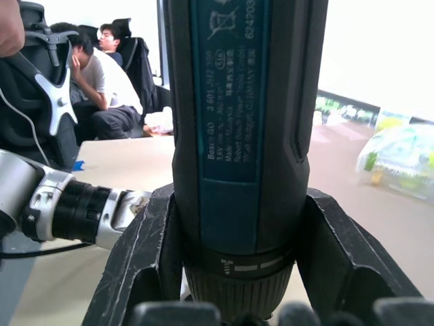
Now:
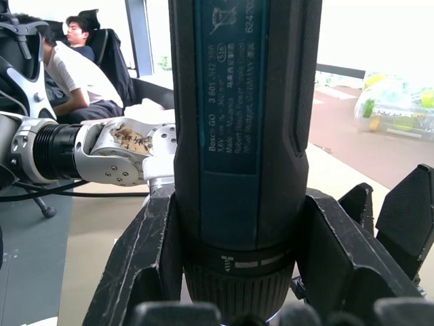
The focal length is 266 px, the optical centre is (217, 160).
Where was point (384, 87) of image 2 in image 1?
[391, 139]
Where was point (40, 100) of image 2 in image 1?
[63, 104]
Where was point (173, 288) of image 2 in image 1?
on the gripper
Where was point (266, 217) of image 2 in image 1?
on the gripper
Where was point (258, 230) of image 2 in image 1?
on the gripper
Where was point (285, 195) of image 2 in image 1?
on the gripper
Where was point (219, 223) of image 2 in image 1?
on the gripper
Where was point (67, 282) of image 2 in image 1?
out of view
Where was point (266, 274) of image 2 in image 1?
on the gripper
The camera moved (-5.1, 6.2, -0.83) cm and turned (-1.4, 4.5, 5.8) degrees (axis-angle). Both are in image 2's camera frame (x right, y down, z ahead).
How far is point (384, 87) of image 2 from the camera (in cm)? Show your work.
In image 1: (391, 139)
Lens distortion: small
With the camera's turn undone = (391, 139) rotated by (1.4, -4.5, -5.8) degrees = (360, 118)
Shift in y = 118 - 87 = 31 px
Pixels from centre = 118 - 160 = -42 px
Depth = (focal length × move down - pixels from centre × move ahead) / shift = (266 × 6.2 - (-42) × (-0.83)) / 31 = (1649.2 - 34.86) / 31 = 1614.34 / 31 = 52.1 cm
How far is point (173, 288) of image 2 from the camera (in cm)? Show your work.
In image 1: it moves with the camera, so can't triangulate
Depth ≈ 6.5 cm
